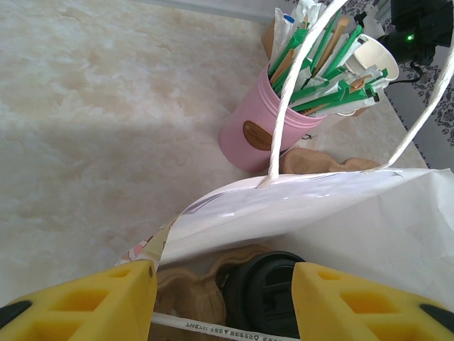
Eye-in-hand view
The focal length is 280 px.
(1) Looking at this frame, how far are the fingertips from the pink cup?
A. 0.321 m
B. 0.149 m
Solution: A
